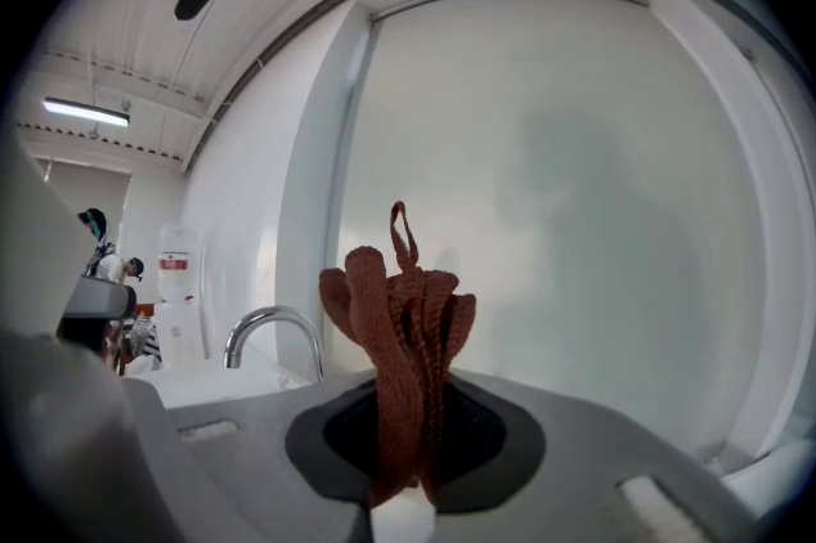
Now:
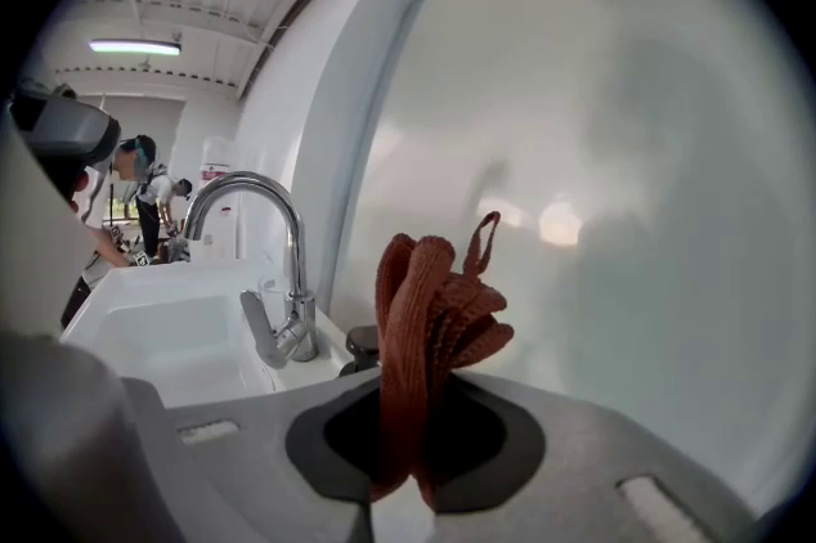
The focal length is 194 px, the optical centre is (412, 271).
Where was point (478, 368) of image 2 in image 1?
hidden
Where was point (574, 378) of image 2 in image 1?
[540, 384]
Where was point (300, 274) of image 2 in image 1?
[322, 371]
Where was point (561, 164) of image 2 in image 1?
[490, 241]
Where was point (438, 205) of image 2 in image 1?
hidden
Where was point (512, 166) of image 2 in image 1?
[456, 250]
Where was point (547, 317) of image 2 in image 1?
[506, 349]
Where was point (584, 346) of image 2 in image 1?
[539, 360]
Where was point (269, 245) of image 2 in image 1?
[255, 338]
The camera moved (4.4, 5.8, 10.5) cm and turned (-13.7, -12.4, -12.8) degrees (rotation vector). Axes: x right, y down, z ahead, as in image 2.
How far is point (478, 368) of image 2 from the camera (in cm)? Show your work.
Match in image 1: hidden, so can't triangulate
Depth by eye ≈ 32.5 cm
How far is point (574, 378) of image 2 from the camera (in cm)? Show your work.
Match in image 1: (540, 384)
Lens distortion: too large to triangulate
Depth by eye ≈ 22.9 cm
